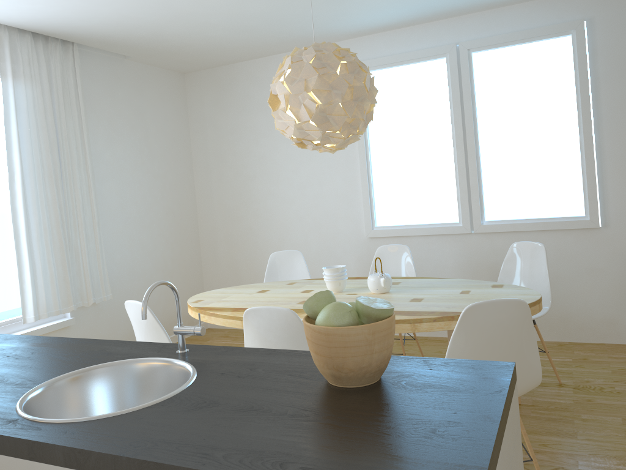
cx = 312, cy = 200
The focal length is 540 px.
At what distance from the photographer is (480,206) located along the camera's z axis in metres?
4.48

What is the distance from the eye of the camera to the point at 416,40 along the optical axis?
4657mm

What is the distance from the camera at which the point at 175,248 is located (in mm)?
5387

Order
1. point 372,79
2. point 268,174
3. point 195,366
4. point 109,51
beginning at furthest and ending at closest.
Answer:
point 268,174 → point 109,51 → point 372,79 → point 195,366

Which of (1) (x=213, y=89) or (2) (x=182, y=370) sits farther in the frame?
(1) (x=213, y=89)

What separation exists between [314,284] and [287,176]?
1.76 meters

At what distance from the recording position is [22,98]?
389cm

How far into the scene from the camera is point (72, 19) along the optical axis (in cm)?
379

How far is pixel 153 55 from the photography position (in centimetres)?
490

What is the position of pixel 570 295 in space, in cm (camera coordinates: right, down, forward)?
(202, 74, 426)

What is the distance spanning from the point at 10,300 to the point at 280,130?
2391mm

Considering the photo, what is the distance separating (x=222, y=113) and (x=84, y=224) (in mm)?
1880

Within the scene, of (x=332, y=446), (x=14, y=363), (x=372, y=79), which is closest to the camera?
(x=332, y=446)

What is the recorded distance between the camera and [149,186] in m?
5.11

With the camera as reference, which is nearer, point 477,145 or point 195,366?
point 195,366

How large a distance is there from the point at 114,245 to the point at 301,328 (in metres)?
2.94

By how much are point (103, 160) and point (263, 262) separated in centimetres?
181

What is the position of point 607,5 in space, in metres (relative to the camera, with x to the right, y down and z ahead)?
(2.20, -1.45, 4.04)

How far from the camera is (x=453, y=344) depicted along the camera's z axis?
210cm

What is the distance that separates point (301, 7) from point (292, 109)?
1.32 meters

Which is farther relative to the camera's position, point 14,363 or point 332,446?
point 14,363

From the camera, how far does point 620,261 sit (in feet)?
13.4

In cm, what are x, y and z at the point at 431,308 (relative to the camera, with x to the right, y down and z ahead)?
(60, 54, 272)
